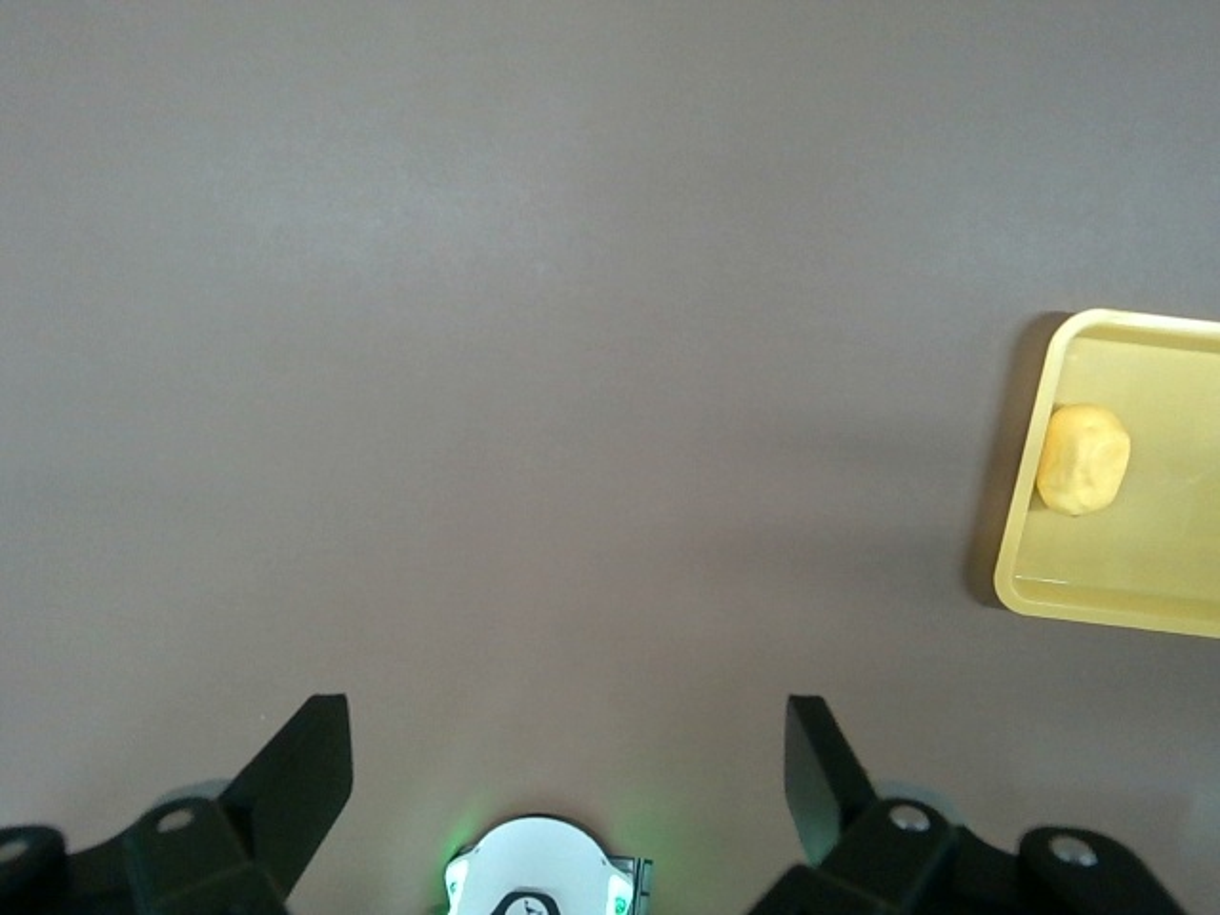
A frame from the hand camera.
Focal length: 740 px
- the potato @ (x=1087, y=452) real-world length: 8.8 cm
